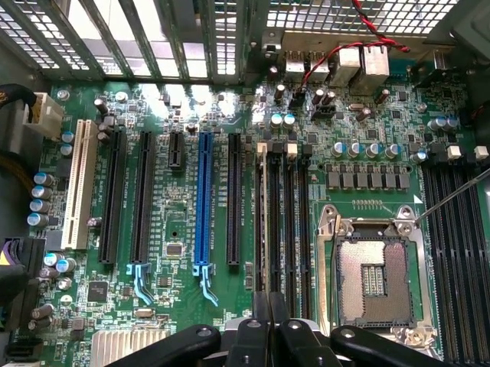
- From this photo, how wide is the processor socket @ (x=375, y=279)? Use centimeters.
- 5.0 centimeters
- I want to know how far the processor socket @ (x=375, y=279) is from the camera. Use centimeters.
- 20.3 centimeters
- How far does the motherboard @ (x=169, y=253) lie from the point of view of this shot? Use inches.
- 7.9 inches
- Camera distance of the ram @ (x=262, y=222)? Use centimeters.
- 20.8 centimeters
